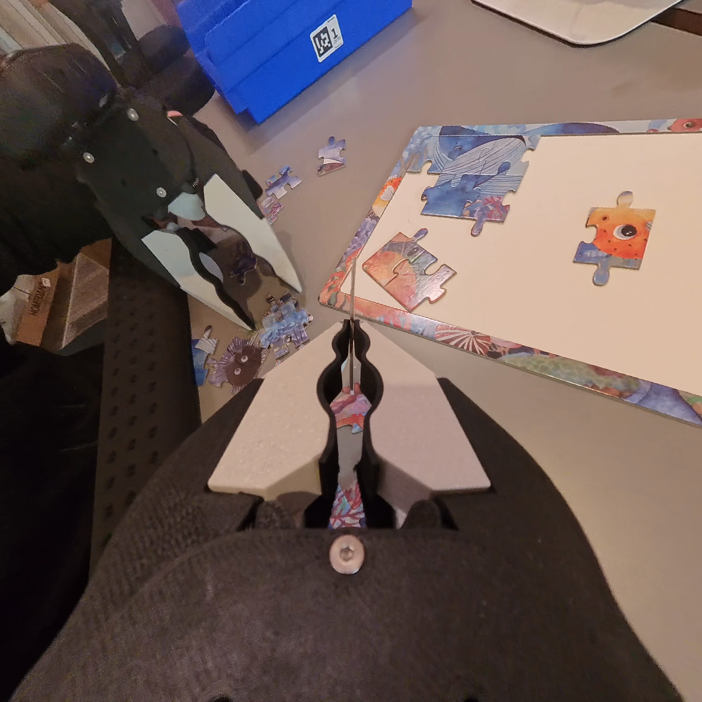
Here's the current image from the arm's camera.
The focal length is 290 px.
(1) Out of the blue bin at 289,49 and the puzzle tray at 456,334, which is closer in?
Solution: puzzle tray
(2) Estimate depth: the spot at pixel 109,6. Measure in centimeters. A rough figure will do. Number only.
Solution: 145
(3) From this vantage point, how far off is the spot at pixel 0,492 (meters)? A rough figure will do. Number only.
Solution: 0.22
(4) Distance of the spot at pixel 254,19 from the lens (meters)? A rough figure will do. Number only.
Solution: 0.34
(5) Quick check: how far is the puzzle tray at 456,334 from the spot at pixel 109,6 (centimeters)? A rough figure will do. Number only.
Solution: 245
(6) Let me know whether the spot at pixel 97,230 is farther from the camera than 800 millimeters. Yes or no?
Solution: no
